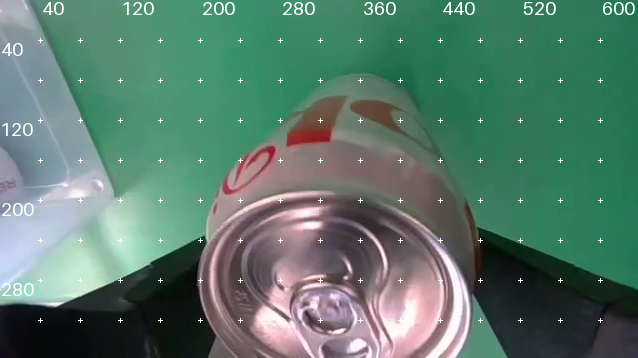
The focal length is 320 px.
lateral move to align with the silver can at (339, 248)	left by 6 mm
